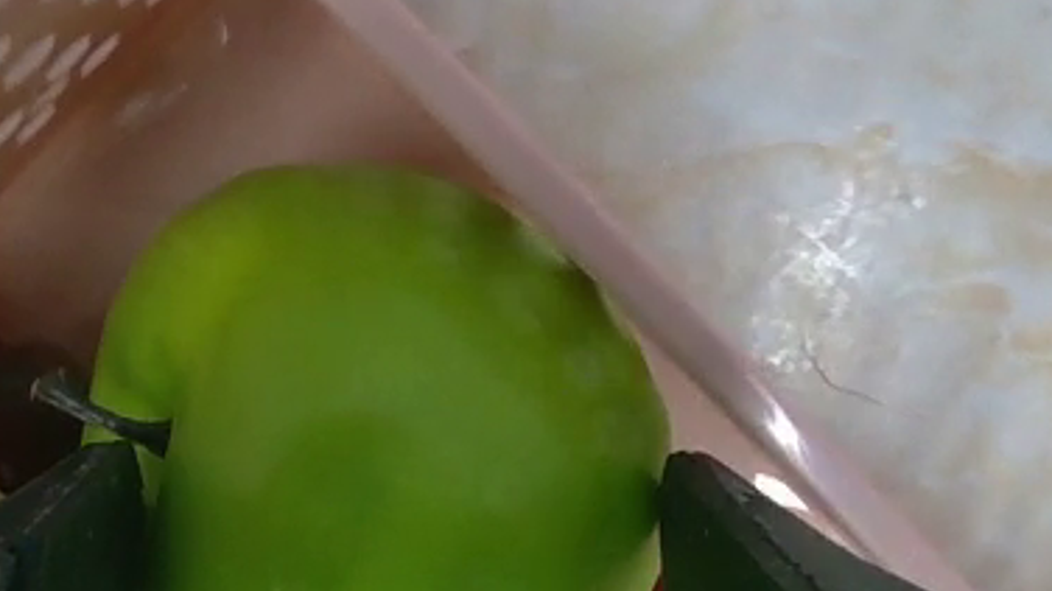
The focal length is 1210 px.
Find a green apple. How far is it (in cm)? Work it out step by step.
Pixel: (384, 362)
Edge pixels: (152, 496), (664, 421)
Apparent size = √((664 - 152)² + (496 - 421)²) = 517 px
Actual size ≈ 6.2 cm
Depth = focal length · actual size / apparent size = 1210 · 6.2 / 517 = 14.5 cm
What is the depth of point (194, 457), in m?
0.139
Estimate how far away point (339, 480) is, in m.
0.133
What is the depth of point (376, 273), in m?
0.138
